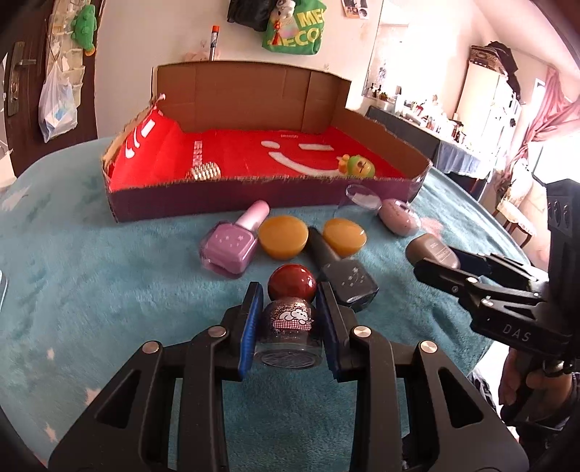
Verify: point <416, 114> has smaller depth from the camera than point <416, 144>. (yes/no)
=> No.
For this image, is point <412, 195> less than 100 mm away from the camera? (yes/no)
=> No.
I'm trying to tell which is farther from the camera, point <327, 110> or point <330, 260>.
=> point <327, 110>
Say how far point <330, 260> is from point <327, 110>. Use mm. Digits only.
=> 373
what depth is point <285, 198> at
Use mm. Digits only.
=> 204
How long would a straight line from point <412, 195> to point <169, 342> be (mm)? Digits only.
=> 311
